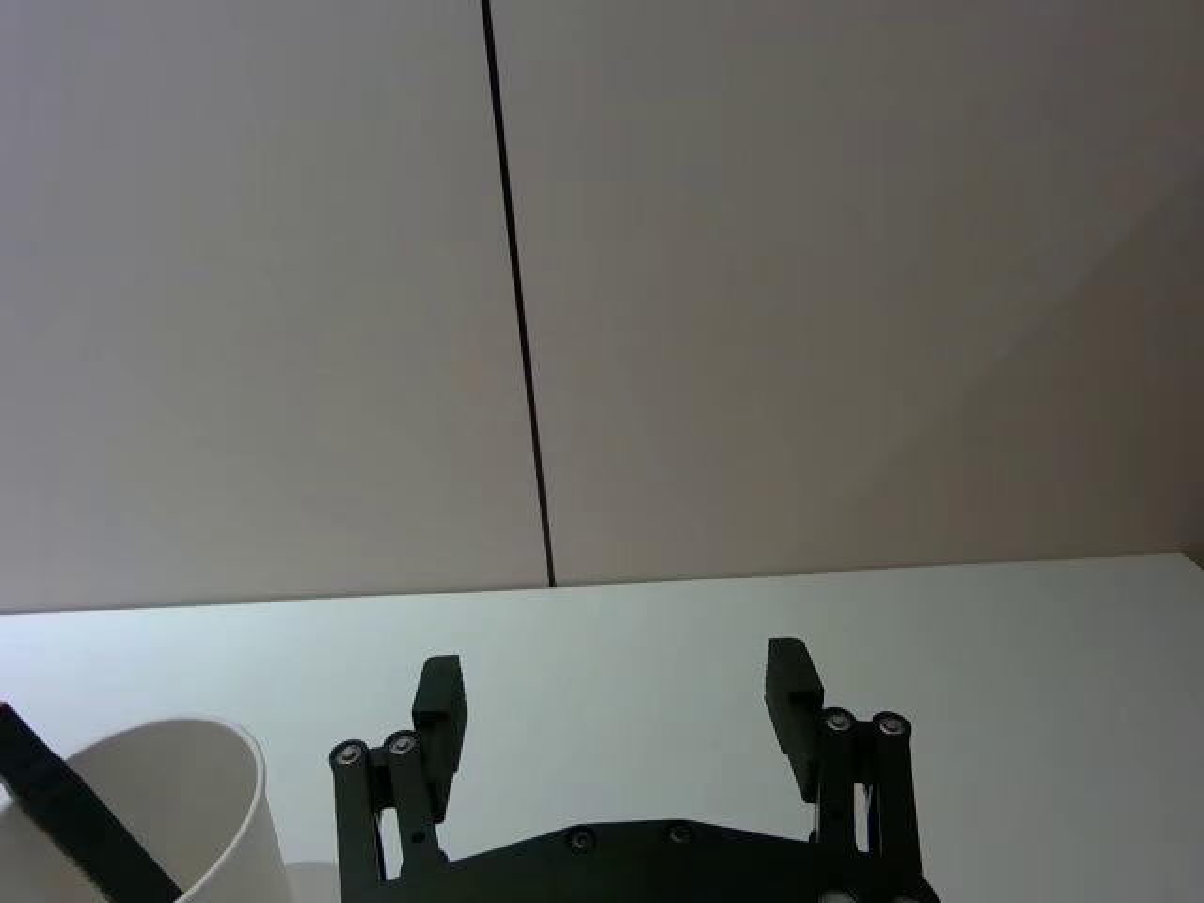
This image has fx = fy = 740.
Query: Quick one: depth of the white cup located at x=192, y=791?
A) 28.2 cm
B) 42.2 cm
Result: A)
